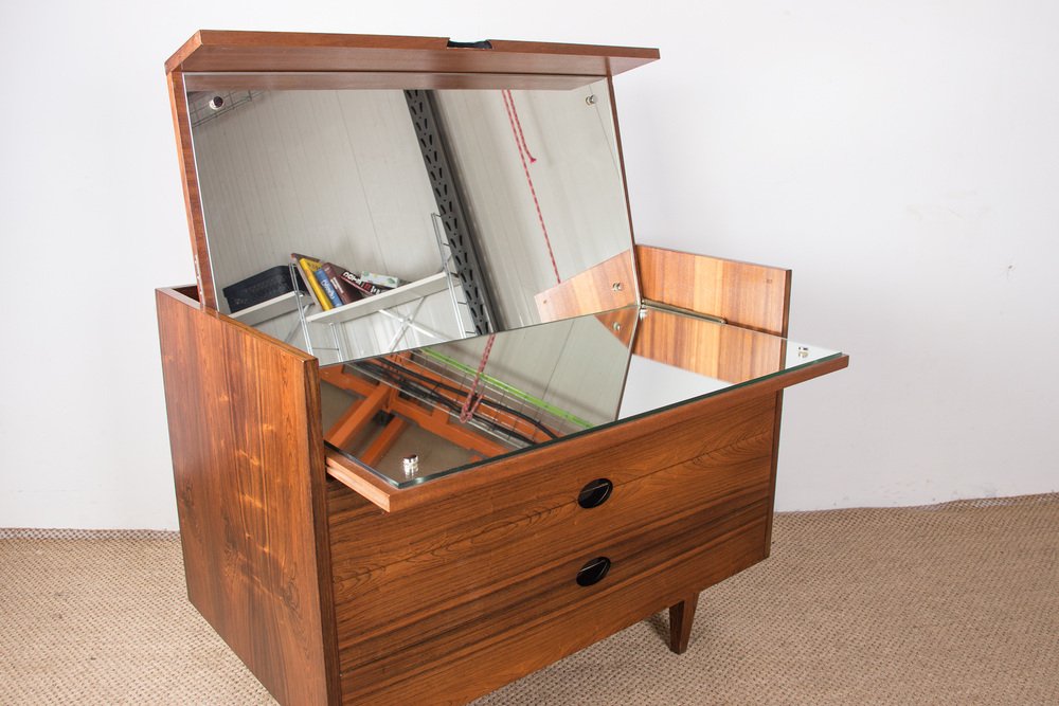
Estimate the camera's range to the drawer front near (x=525, y=490). -> 184 centimeters
How far from the camera would you say the point at (x=183, y=82) is? -> 186 centimeters
how far is the glass top near (x=536, y=386) from the drawer front near (x=525, y=490) in real life -> 17 centimeters
What distance separates the glass top from the camera? -> 195 centimeters
Do you think the point at (x=41, y=124) or the point at (x=298, y=484) is closer to the camera? -> the point at (x=298, y=484)
Estimate depth: the point at (x=52, y=335). -> 253 centimeters
What distance separates the point at (x=298, y=484) from the point at (x=41, y=124)? -> 108 centimeters
